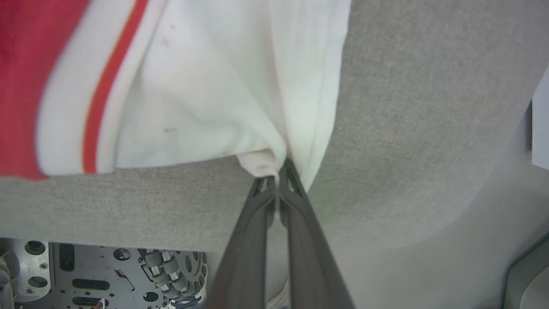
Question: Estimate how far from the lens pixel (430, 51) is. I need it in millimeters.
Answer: approx. 111mm

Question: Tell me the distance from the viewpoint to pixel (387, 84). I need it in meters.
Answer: approx. 0.112m

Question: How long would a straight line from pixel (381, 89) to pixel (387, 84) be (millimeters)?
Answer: approx. 4mm

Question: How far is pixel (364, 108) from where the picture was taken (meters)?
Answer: approx. 0.115m

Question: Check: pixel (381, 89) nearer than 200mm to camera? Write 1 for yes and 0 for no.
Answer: 1

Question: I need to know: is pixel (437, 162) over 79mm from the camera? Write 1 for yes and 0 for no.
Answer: 1

